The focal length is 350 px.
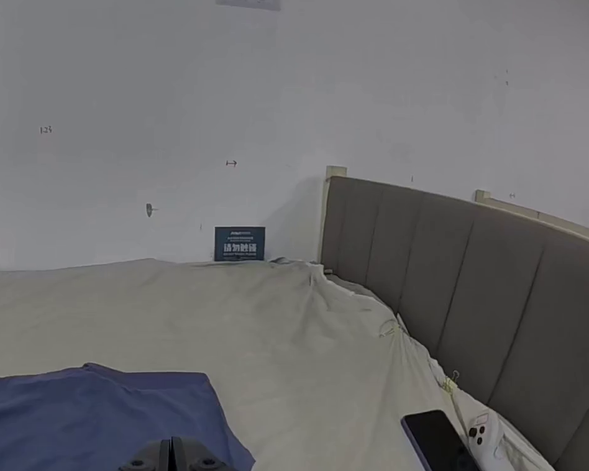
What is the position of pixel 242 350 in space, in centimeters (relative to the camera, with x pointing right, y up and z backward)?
(-8.8, -20.7, -61.2)

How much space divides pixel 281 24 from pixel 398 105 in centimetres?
53.0

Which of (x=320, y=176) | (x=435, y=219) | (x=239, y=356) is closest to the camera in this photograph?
(x=239, y=356)

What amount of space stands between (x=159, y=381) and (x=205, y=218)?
0.756 meters

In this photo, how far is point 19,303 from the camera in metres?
0.649

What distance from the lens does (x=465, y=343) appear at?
580mm

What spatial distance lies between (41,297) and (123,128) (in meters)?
0.597

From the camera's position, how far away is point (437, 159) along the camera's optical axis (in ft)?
4.784

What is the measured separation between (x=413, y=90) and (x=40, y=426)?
5.122ft

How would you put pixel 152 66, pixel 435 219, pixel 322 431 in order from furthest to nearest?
pixel 152 66
pixel 435 219
pixel 322 431

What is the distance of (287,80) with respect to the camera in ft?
3.851

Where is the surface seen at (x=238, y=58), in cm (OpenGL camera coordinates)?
(-14.9, 59.8, -110.0)

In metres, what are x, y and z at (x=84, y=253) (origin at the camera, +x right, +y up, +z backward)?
(-0.695, -0.045, -1.029)

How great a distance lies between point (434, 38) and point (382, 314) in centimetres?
124.5

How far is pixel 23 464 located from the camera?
0.260 m

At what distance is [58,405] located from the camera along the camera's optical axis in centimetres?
36.6

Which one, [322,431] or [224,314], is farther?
[224,314]

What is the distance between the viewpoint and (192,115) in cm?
108.5

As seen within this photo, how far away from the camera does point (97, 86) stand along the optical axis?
3.117 feet

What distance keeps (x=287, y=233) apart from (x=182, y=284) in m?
0.489

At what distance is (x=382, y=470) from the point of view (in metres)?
0.385

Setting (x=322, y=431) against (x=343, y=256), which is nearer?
(x=322, y=431)

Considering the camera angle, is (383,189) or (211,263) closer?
(383,189)
